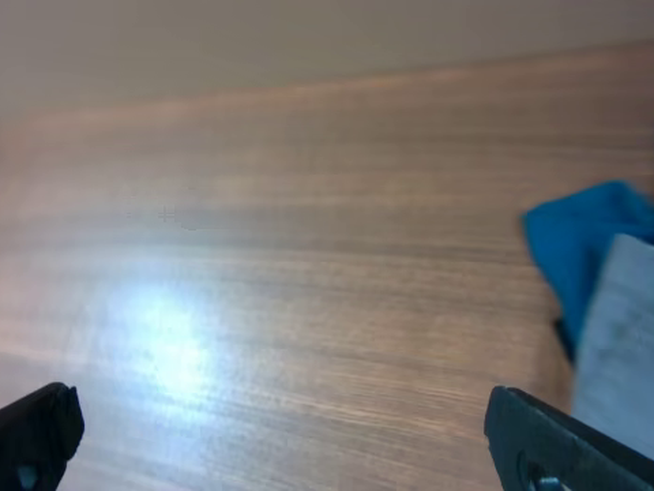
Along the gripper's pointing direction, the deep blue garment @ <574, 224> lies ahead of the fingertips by 264mm.
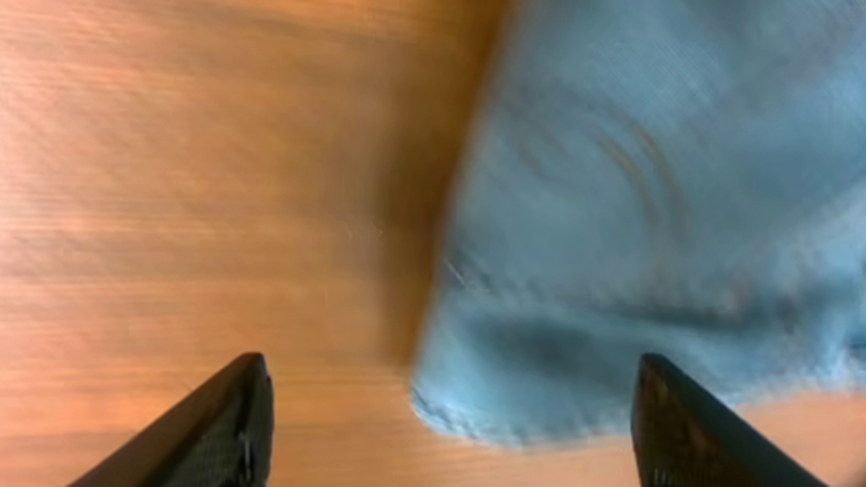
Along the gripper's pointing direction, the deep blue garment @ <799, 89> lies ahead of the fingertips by 138mm.
